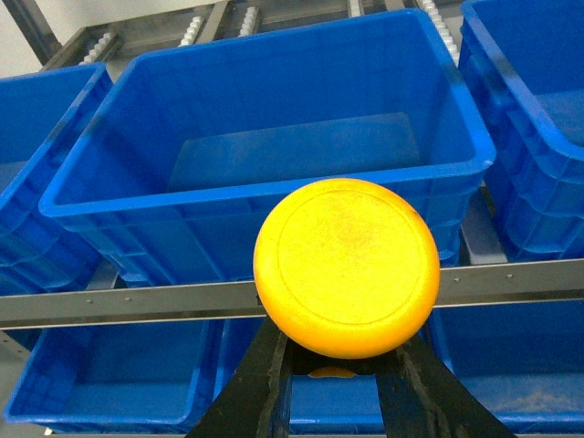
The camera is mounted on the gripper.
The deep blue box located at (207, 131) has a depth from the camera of 643 mm.
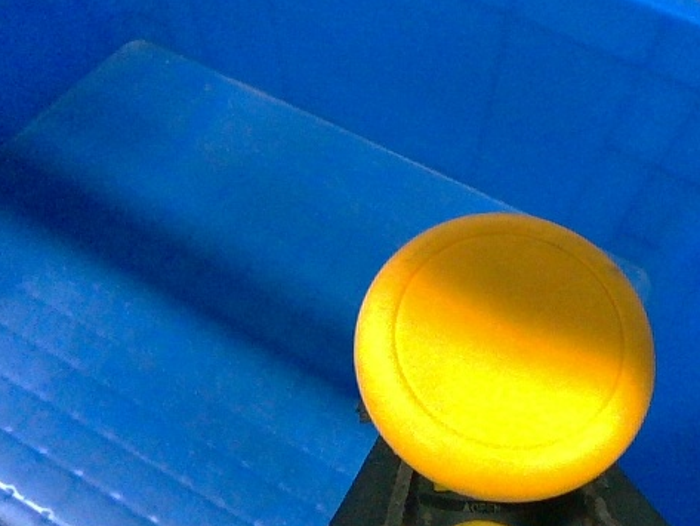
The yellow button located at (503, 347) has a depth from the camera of 70 mm.
